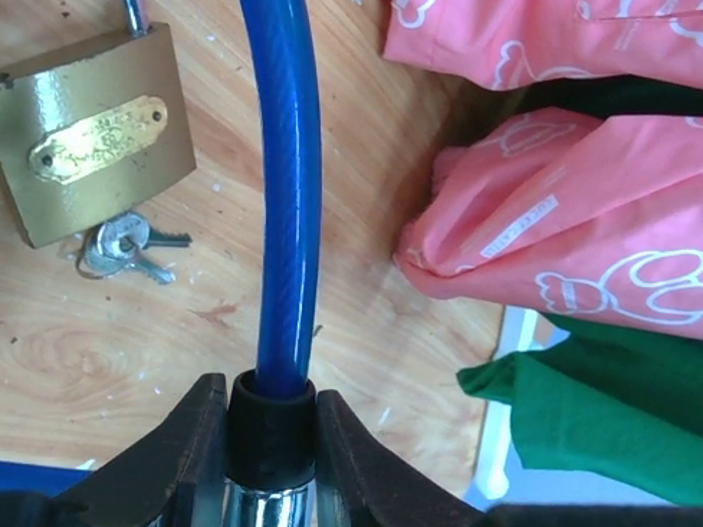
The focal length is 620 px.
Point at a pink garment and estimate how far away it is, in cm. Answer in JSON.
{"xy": [680, 226], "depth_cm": 21.0}
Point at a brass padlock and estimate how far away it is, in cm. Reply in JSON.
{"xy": [78, 108], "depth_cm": 18.0}
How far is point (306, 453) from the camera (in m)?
0.134
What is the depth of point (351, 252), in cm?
34.1
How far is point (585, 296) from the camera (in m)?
0.253
